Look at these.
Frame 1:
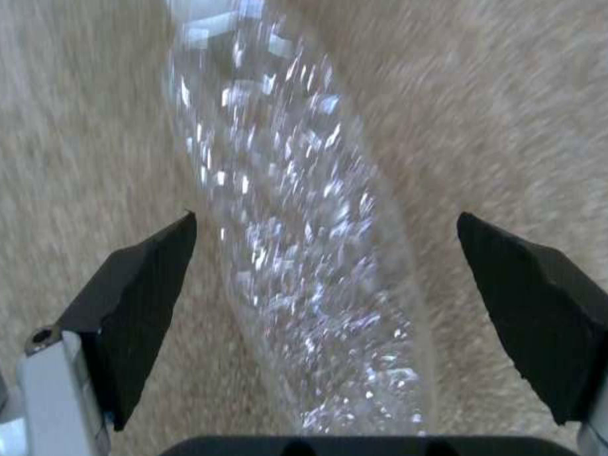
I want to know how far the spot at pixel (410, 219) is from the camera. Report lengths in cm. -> about 17.8 centimetres
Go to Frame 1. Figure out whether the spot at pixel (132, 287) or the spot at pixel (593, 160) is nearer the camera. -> the spot at pixel (132, 287)
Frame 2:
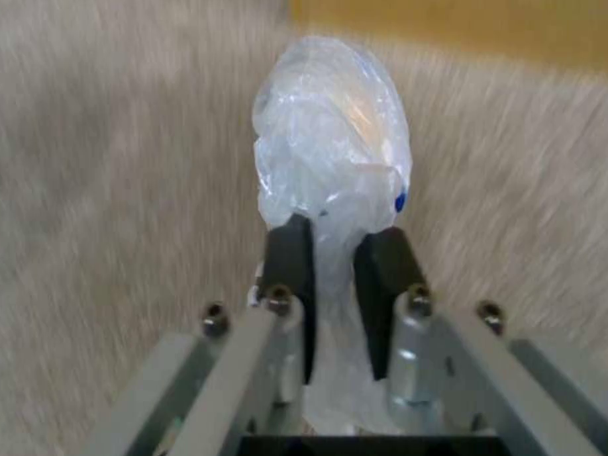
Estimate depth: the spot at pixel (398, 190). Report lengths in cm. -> about 12.3 centimetres
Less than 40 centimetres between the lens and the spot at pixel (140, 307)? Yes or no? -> yes
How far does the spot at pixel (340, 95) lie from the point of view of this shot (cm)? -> about 12.5 centimetres
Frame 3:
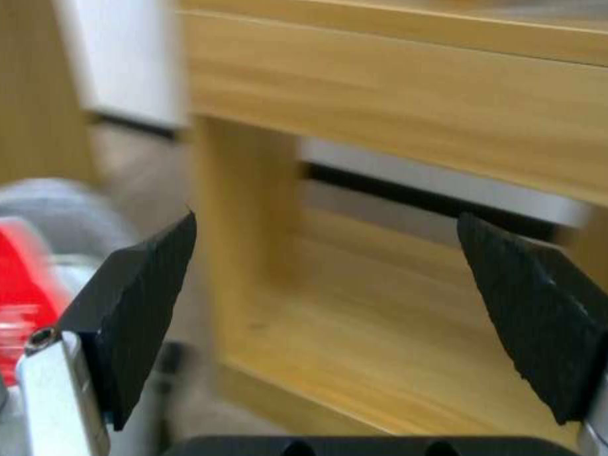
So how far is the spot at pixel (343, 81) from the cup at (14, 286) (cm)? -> about 29.1 centimetres
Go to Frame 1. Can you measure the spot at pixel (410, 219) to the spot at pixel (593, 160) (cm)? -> about 11.3 centimetres
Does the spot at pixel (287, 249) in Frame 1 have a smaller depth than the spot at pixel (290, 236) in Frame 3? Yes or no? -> yes
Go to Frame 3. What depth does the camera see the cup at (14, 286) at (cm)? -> about 24.9 centimetres
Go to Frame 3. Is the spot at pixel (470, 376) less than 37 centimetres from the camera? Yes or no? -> no
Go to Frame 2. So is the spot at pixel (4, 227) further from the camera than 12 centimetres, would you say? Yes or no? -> yes
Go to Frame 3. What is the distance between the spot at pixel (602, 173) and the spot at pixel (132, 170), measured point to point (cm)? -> about 120.2 centimetres
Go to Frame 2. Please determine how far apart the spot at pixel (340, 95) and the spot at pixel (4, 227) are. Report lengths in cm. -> about 30.7 centimetres
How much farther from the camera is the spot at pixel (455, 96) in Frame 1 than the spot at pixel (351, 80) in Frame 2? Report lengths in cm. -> 5.4 centimetres
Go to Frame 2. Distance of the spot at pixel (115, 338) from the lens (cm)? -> about 21.6 centimetres
